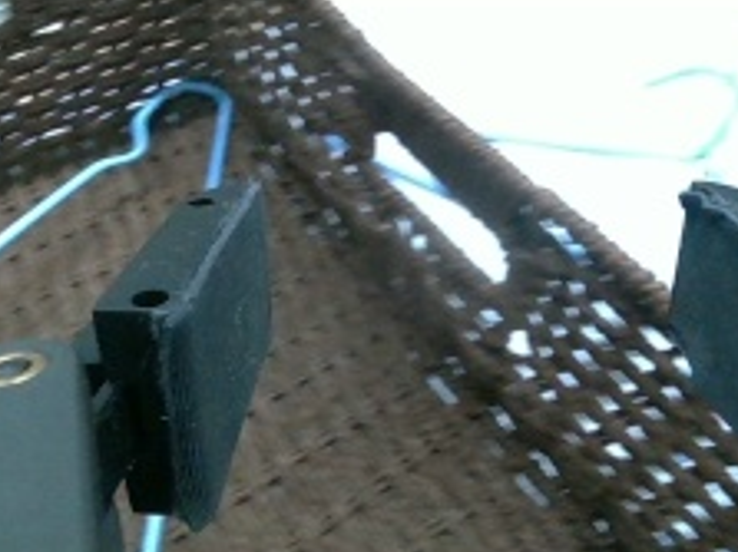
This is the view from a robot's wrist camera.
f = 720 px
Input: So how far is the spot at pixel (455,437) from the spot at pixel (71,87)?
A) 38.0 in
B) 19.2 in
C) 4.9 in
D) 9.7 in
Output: D
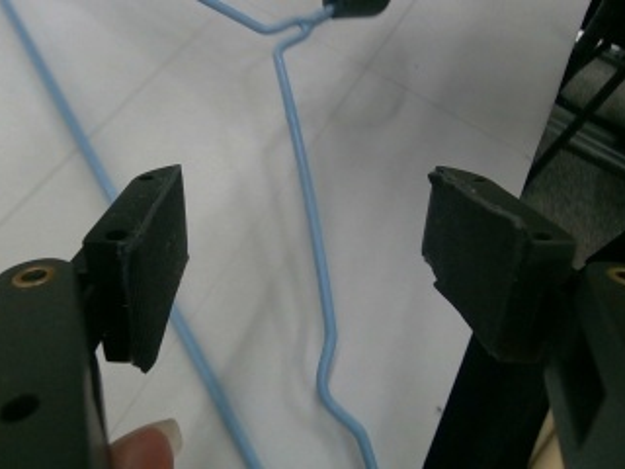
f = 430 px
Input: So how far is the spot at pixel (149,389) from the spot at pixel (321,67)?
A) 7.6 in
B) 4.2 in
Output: A
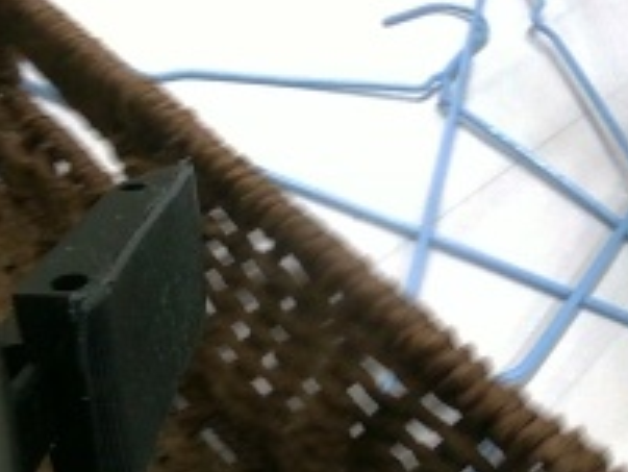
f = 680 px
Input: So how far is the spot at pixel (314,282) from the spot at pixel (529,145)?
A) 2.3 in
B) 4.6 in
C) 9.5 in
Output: C
